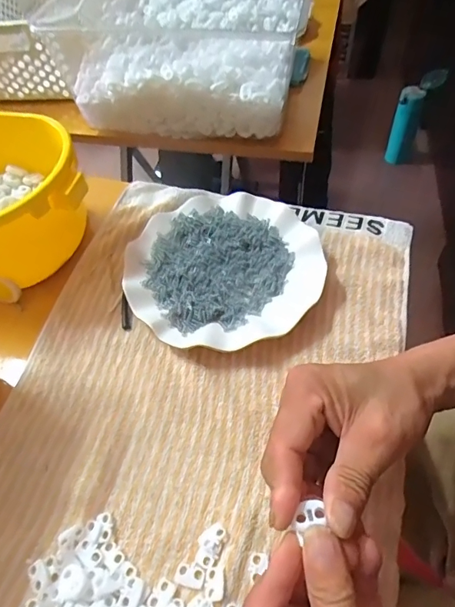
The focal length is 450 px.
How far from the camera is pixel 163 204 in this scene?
492mm

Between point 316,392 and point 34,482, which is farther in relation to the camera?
point 34,482

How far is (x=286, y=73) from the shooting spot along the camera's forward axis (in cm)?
52.6

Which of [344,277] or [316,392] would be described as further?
[344,277]

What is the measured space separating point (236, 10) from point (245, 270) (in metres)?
0.41

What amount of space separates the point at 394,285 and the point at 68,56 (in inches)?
20.18

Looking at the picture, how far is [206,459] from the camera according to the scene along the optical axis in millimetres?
334

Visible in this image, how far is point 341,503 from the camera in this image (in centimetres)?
23.3

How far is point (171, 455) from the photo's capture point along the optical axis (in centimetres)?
33.8

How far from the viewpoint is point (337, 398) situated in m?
0.26

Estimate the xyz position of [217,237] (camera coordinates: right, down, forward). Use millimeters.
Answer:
(-9, -66, 448)

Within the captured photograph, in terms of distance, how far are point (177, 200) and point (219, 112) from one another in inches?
5.02

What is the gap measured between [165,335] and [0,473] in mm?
160

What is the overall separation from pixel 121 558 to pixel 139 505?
3.4 centimetres

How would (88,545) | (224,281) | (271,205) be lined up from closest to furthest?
(88,545) → (224,281) → (271,205)

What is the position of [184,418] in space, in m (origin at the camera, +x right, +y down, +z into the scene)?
(-0.034, 0.091, 0.355)

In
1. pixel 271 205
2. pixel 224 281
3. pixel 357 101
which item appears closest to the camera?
pixel 224 281

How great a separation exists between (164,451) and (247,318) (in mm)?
129

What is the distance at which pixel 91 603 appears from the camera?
0.28 m

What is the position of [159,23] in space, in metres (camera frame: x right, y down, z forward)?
(-0.094, -0.386, 0.622)

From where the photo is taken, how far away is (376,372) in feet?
0.88

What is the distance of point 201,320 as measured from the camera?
391mm
